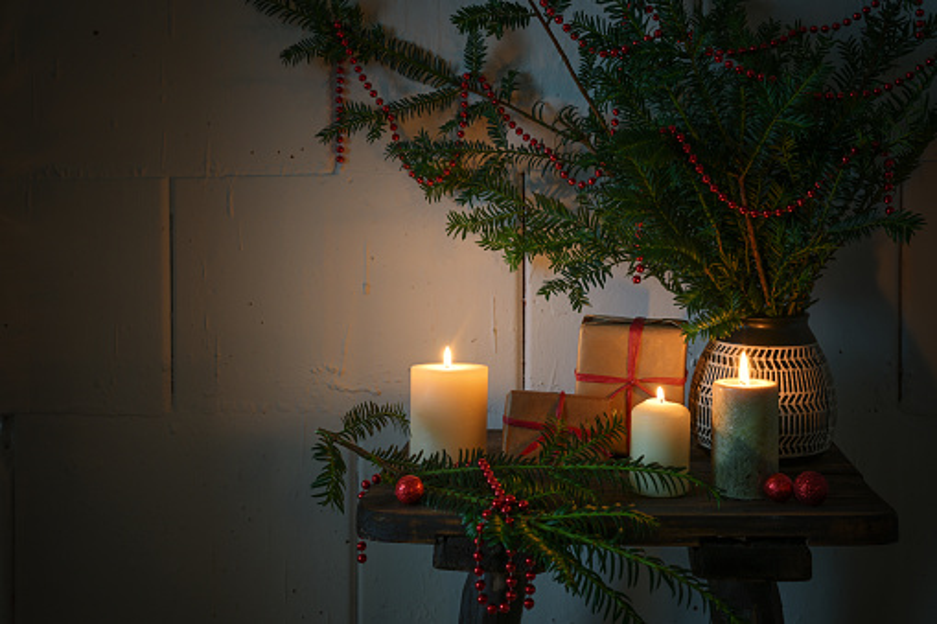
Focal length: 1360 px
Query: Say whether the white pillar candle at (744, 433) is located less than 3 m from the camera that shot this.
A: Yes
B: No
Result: A
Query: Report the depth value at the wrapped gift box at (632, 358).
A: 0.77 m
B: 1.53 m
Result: B
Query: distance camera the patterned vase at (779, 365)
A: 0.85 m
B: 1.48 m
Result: B
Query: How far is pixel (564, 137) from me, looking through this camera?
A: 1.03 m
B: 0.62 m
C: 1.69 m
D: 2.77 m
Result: C
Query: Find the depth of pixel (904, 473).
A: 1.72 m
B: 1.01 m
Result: A
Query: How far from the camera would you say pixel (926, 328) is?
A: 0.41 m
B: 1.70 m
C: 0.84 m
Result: B
